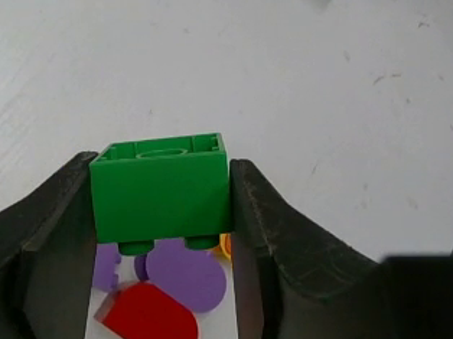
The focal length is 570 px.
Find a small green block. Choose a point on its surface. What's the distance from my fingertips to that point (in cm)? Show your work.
Where the fingertips would meet: at (164, 170), depth ≈ 14.9 cm
Small green block: at (156, 188), depth ≈ 13.0 cm
Ahead = object depth - fingertip depth = 13.0 - 14.9 = -1.9 cm
Right of the fingertips ≈ -0.1 cm
Down from the fingertips ≈ 0.2 cm
Straight-line distance = sqrt(ahead^2 + right^2 + down^2) = sqrt((-1.9)^2 + (-0.1)^2 + 0.2^2) = 1.9 cm
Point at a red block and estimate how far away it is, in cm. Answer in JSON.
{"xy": [143, 313], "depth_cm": 37.5}
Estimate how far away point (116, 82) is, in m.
0.438
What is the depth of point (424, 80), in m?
0.547
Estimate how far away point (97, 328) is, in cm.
39.2
